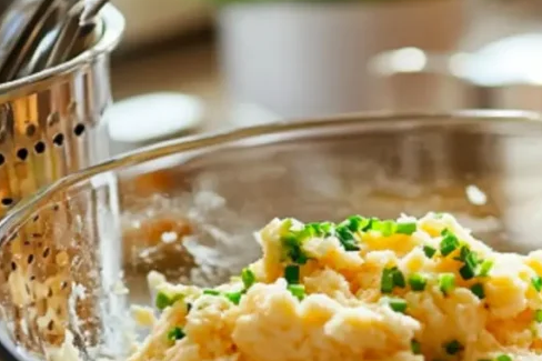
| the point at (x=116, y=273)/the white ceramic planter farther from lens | The white ceramic planter |
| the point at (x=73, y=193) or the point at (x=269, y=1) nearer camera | The point at (x=73, y=193) |
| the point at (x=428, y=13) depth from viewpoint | 113 centimeters |
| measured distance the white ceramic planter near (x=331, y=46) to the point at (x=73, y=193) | 42 centimeters |
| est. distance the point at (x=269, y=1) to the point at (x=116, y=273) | 40 centimeters |
